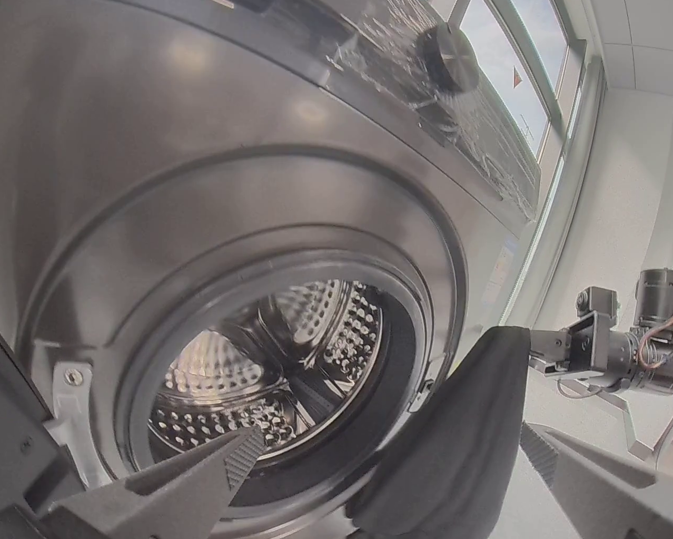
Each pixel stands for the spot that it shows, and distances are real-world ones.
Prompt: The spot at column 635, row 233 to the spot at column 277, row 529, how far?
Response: 275.0 centimeters

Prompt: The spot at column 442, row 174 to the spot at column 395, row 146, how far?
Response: 5.9 centimeters

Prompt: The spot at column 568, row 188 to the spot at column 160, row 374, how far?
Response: 251.8 centimeters

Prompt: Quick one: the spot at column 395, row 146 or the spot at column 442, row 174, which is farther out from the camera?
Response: the spot at column 442, row 174

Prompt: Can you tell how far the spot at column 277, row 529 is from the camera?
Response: 27.2 centimeters

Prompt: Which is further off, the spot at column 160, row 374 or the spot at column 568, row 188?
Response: the spot at column 568, row 188

